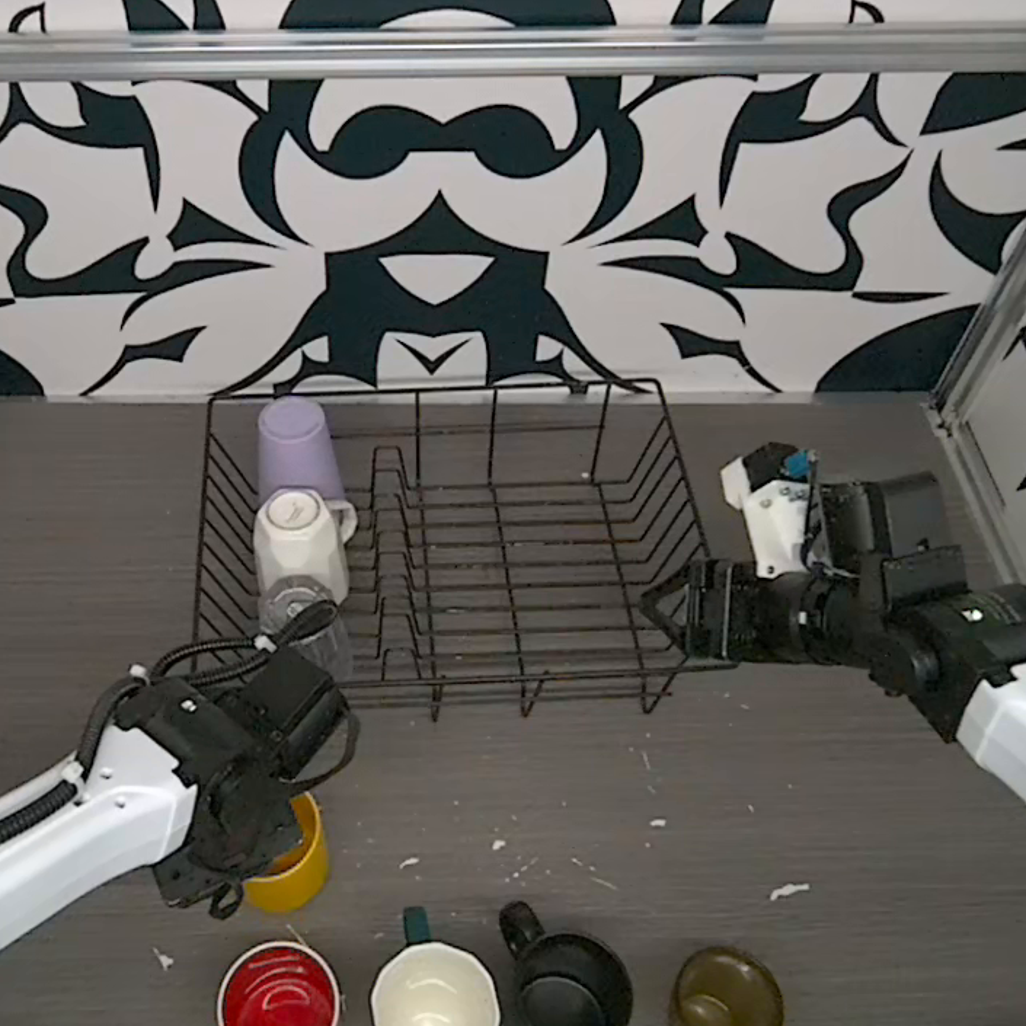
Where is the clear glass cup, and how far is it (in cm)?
(281, 598), 93.9 cm
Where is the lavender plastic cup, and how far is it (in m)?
(296, 435), 0.995 m
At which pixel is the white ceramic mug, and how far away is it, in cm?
(294, 530), 95.1 cm
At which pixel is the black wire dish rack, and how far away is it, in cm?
(511, 545), 108.0 cm
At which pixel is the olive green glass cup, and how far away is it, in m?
(726, 1000), 0.822 m
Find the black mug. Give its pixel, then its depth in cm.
(574, 991), 83.0 cm
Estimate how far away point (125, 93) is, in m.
1.003
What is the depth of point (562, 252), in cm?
114.0
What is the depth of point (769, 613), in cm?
70.9
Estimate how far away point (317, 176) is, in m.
1.070
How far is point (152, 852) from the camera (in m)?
0.578
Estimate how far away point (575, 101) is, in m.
1.014
